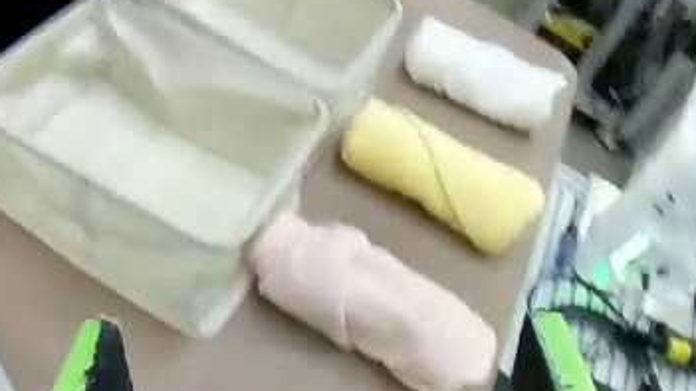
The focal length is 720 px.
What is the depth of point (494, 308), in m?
0.753
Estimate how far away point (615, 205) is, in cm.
104.0
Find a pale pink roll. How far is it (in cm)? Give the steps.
Pixel: (336, 280)
Opposite edges: (349, 348), (403, 265)
Size in pixels = sqrt((403 - 349)**2 + (348 - 265)**2) = 99 px
Physical size ~ 9.2 cm
Distance = focal length * physical size / size in pixels = 720 * 9.2 / 99 = 66.9 cm
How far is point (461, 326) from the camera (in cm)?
63.5
